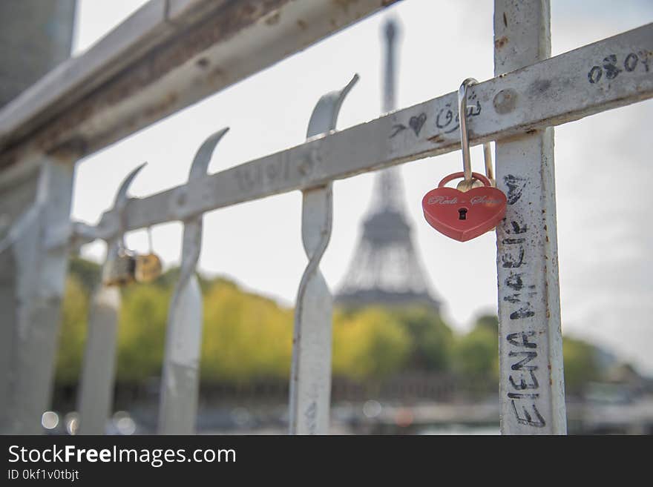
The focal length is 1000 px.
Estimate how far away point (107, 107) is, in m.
1.078
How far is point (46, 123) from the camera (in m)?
1.213
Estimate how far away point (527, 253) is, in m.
0.657
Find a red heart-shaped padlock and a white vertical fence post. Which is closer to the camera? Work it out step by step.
Red heart-shaped padlock: pixel (464, 208), depth ≈ 66.2 cm
White vertical fence post: pixel (313, 291), depth ≈ 80.2 cm
Compare the depths: 66.2 < 80.2
Closer to the camera: red heart-shaped padlock
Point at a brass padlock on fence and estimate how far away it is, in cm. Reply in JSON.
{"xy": [148, 264], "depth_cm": 101.8}
